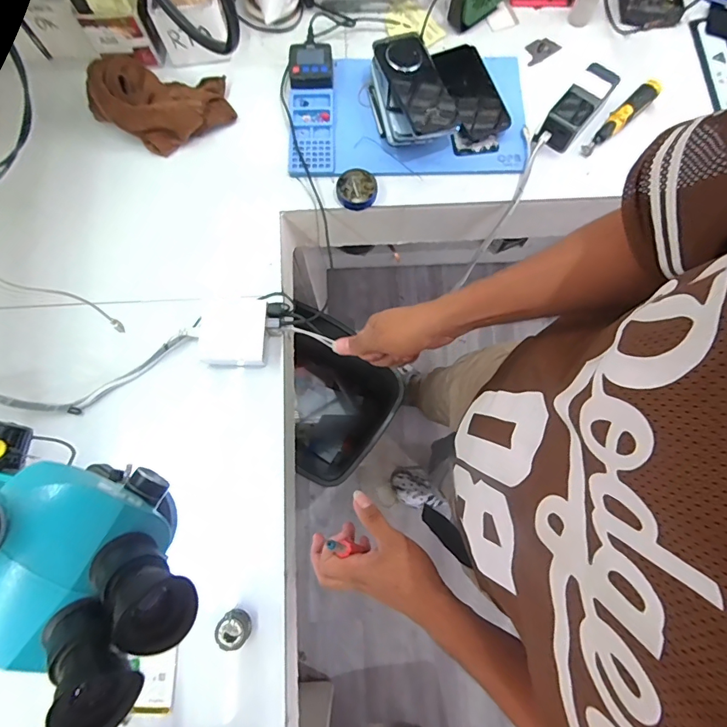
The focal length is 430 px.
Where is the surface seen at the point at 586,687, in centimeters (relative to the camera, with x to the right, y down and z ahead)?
(10.6, 15.5, 20.6)

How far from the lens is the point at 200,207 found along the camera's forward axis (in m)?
0.687

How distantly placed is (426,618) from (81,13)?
89.3cm

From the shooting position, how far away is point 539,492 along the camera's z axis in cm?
27.4

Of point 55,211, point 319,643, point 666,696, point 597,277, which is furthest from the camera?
point 319,643

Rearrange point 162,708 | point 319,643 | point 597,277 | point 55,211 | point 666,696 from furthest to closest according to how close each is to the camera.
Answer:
point 319,643 → point 55,211 → point 162,708 → point 597,277 → point 666,696

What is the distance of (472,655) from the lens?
0.398 meters

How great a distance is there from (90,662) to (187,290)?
506mm

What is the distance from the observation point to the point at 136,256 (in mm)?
676

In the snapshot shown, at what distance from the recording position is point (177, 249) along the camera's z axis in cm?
68.4

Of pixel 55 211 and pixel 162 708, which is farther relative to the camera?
pixel 55 211

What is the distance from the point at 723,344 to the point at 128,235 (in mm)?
750

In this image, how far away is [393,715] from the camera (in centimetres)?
117.3

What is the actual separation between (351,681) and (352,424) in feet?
2.316

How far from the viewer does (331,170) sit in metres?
0.666

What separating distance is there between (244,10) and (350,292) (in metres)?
0.804

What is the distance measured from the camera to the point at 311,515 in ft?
4.255

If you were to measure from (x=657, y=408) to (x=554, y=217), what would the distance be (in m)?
0.624

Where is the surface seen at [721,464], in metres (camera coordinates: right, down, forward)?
(0.133, 0.037, 0.160)

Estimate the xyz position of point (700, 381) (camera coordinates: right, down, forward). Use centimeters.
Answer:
(13.4, 0.7, 17.2)

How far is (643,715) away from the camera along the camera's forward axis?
17.7 centimetres

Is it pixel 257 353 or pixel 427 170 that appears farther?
pixel 427 170

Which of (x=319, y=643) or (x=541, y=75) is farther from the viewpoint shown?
(x=319, y=643)
